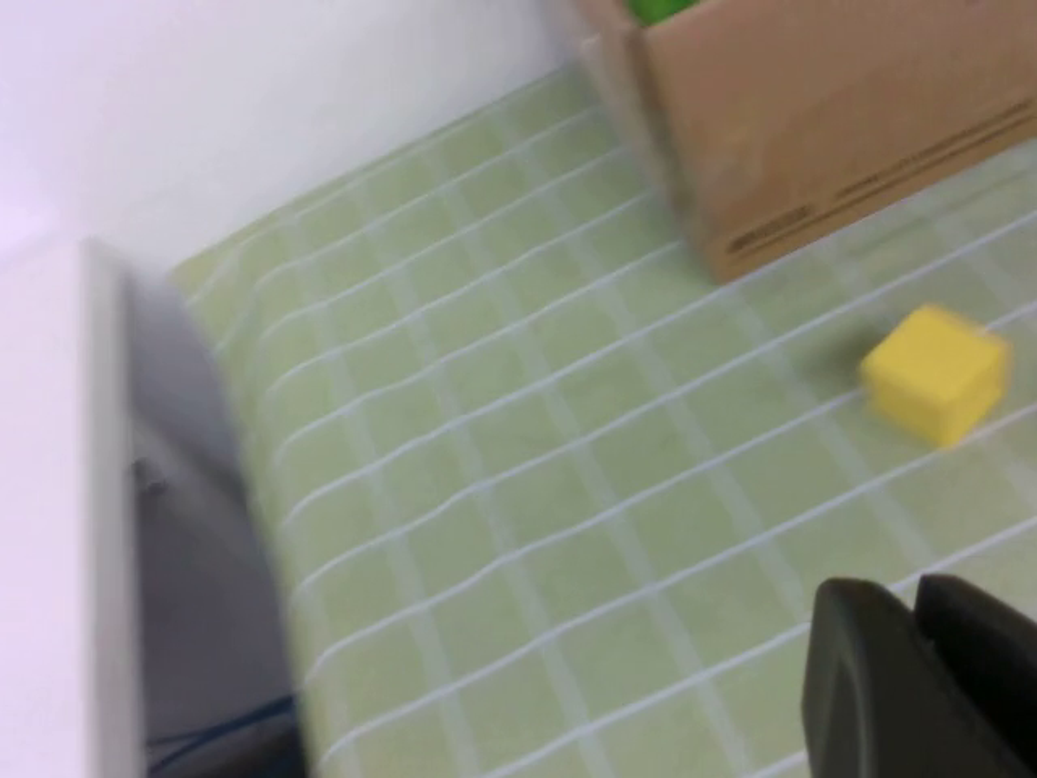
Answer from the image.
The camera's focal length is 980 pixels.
<question>Is the yellow block small enough across to fit a 0.03m opening?
A) Yes
B) No</question>
<answer>B) No</answer>
